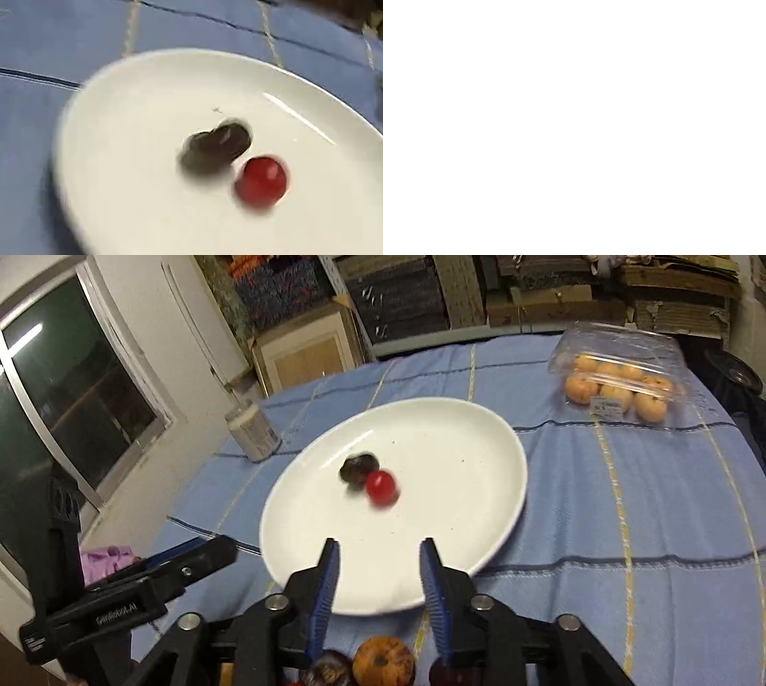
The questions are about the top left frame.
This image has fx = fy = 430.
estimated width of the dark purple fruit at <215, 144> (cm):
3
camera-to-dark purple fruit at <215, 144> distance (cm):
26
width of the red fruit at <261, 181> (cm):
3
